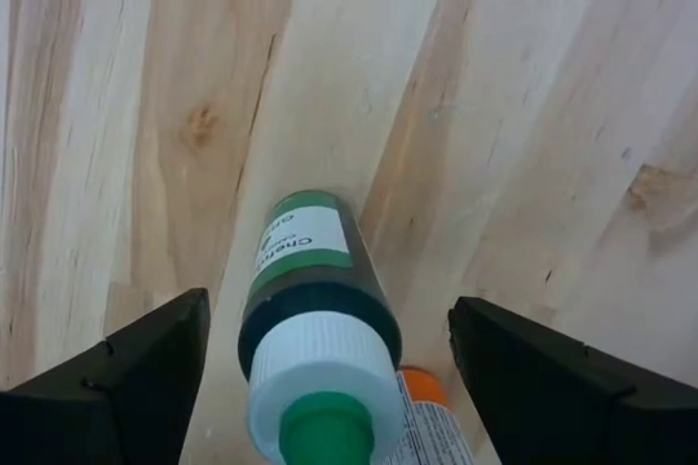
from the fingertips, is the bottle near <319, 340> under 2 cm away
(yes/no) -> No
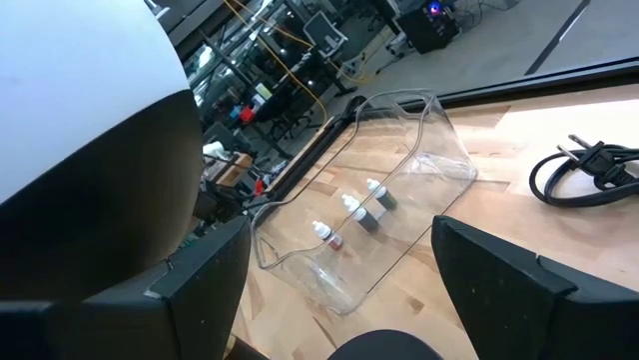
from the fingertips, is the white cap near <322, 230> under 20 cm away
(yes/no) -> No
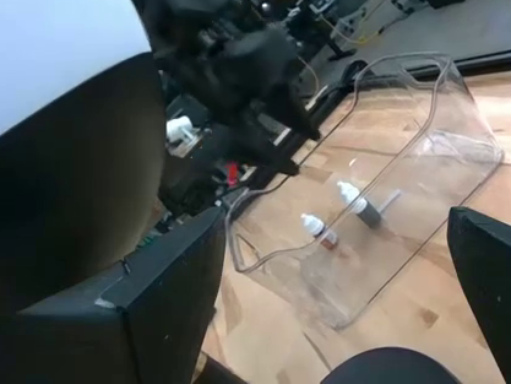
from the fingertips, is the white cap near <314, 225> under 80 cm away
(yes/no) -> Yes
